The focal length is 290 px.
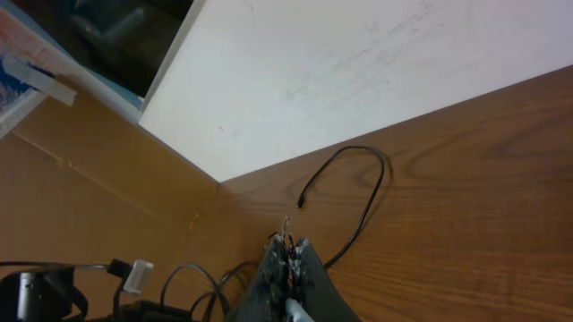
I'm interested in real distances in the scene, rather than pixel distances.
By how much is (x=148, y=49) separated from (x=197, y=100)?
0.182 metres

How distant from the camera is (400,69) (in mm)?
405

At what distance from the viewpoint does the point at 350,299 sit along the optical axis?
13.31 inches

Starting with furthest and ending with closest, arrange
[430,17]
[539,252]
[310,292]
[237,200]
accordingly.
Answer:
[237,200] → [430,17] → [539,252] → [310,292]

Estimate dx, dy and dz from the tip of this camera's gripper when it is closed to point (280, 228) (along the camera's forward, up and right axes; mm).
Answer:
(462, -98, -6)

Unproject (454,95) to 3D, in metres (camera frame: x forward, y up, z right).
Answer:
(0.400, 0.089, 0.237)

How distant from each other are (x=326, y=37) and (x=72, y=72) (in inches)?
34.42

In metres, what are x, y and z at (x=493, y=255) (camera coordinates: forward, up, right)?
(0.255, -0.085, 0.186)

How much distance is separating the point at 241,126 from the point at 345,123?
274 millimetres

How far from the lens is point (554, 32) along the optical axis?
299mm

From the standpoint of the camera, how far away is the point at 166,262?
0.938m

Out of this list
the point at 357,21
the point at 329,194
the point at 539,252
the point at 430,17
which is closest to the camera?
the point at 539,252

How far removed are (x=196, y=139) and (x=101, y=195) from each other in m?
0.335

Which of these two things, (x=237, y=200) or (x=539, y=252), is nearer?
(x=539, y=252)

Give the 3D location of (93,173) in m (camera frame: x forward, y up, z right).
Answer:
(0.874, -0.045, -0.577)

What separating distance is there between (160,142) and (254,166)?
0.385 m

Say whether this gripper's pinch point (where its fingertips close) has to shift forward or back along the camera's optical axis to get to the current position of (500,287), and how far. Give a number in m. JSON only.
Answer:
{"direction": "forward", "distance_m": 0.142}

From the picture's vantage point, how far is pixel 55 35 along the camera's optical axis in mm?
888

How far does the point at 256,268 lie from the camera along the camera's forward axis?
53.1 cm

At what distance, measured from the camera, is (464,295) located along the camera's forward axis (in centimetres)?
25.3

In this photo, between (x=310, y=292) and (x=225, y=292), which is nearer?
(x=310, y=292)

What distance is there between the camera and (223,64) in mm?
560

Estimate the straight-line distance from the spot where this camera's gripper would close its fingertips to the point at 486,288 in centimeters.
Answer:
23.9

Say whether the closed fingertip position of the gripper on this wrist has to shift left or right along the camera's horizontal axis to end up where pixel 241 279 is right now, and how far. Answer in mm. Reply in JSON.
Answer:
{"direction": "left", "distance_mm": 80}

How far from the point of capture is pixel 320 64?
0.458 metres

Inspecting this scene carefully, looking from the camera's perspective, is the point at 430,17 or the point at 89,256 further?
the point at 89,256

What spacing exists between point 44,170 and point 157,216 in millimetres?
334
